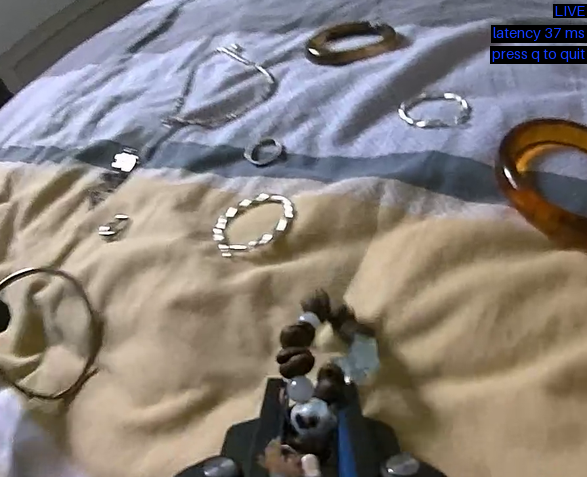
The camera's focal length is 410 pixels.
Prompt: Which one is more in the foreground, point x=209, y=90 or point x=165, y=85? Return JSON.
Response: {"result": "point x=209, y=90"}

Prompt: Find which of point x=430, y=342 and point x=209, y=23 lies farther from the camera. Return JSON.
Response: {"result": "point x=209, y=23"}

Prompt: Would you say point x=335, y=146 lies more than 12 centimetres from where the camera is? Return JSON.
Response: {"result": true}

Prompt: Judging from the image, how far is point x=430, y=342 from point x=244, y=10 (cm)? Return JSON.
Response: {"result_cm": 47.0}

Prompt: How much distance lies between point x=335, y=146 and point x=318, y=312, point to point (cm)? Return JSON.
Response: {"result_cm": 10.9}

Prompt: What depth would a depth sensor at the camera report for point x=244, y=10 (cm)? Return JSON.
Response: {"result_cm": 44.9}

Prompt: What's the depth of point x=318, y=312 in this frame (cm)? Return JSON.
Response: {"result_cm": 13.8}

